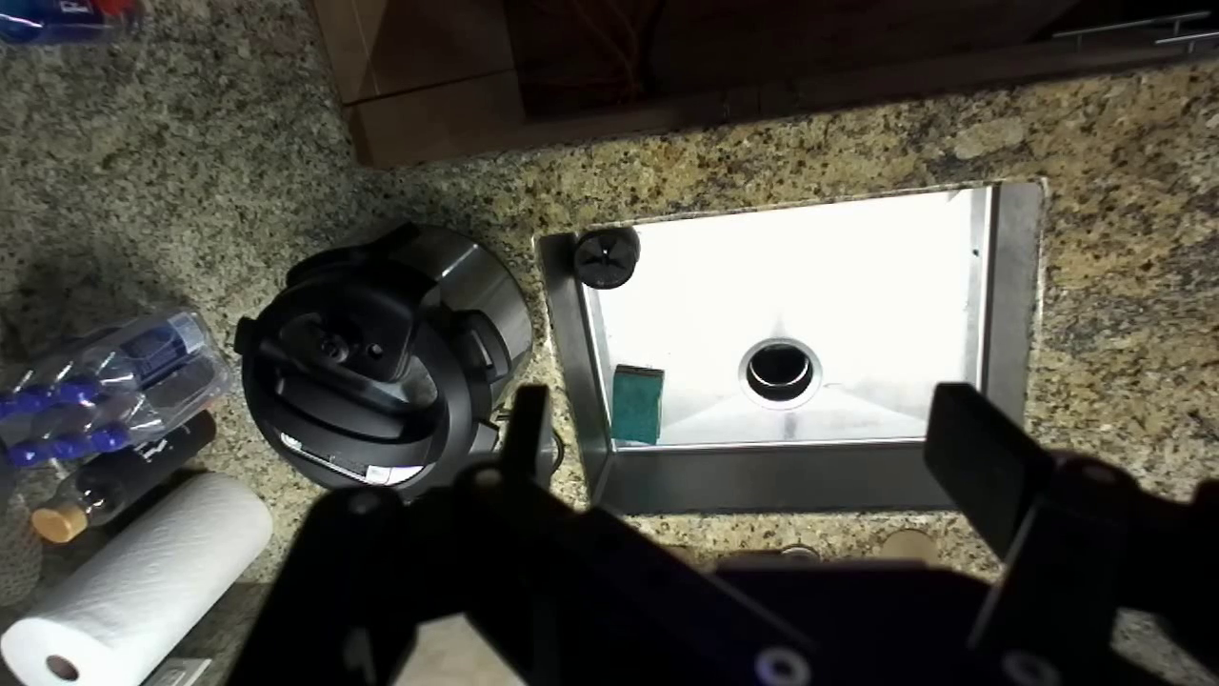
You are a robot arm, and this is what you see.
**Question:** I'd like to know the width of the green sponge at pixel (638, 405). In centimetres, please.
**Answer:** Probably around 7 centimetres.

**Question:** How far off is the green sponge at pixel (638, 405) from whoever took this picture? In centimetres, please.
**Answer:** 102 centimetres or so.

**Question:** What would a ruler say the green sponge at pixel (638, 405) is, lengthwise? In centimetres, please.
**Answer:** 11 centimetres.

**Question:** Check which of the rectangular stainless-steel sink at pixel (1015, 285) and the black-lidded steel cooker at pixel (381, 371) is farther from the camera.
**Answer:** The rectangular stainless-steel sink is farther.

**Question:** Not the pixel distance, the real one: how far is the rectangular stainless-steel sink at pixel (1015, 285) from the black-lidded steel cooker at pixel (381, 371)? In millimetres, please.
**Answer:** Around 683 millimetres, point to point.

